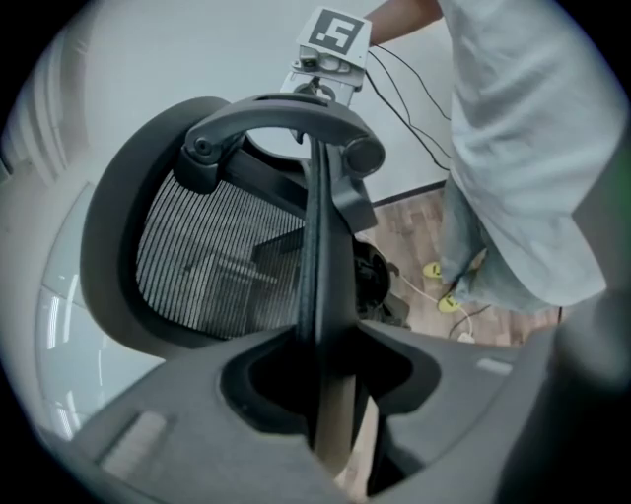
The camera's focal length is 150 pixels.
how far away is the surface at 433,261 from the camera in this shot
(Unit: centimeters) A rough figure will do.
It's roughly 101cm from the lens.
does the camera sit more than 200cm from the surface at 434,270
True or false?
false
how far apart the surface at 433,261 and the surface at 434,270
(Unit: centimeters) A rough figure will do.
That's roughly 10cm.
